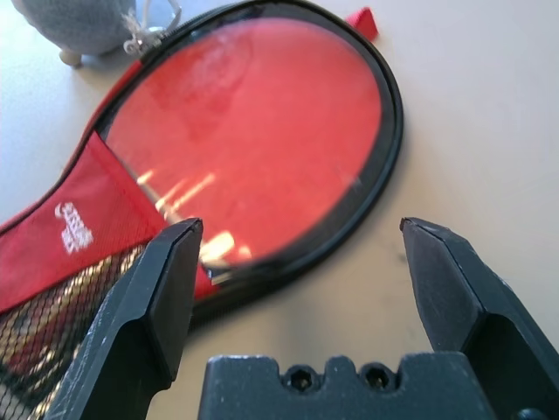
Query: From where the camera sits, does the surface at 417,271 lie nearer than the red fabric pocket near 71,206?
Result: yep
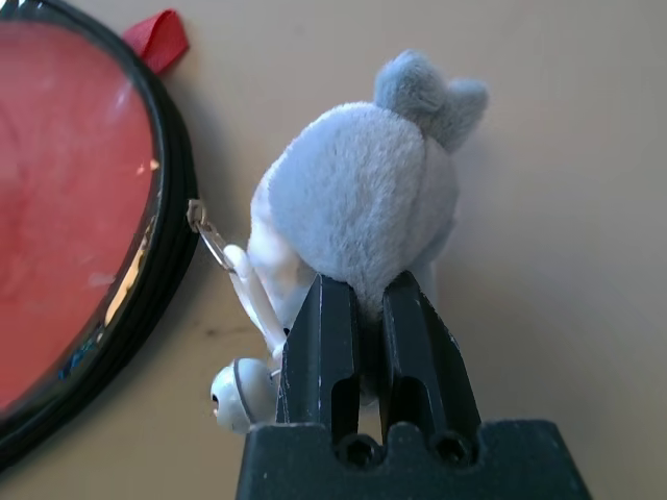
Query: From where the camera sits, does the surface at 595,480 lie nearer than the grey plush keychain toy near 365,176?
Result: nope
